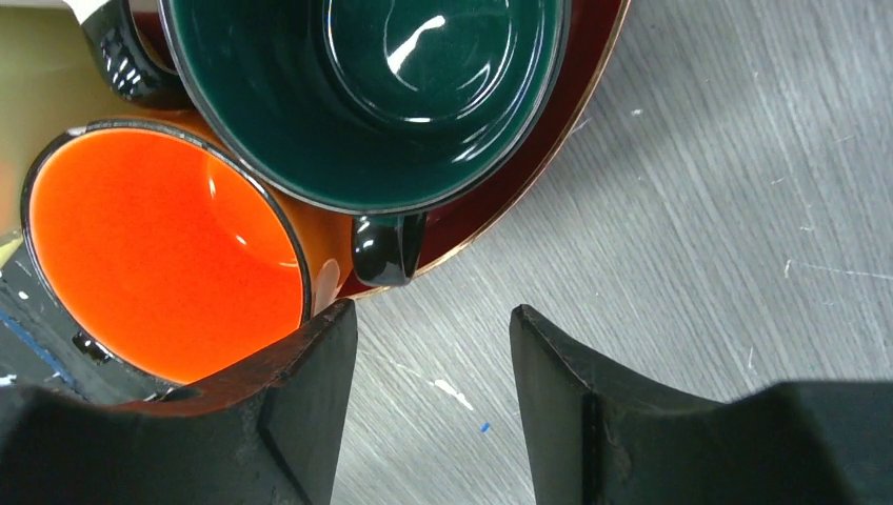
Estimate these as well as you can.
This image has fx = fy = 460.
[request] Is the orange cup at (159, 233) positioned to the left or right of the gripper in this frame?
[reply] Left, no doubt.
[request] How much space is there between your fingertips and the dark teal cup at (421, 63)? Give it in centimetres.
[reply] The fingertips are 7.8 cm from the dark teal cup at (421, 63).
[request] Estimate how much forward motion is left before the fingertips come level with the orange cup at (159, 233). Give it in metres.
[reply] Approximately 0.034 m.
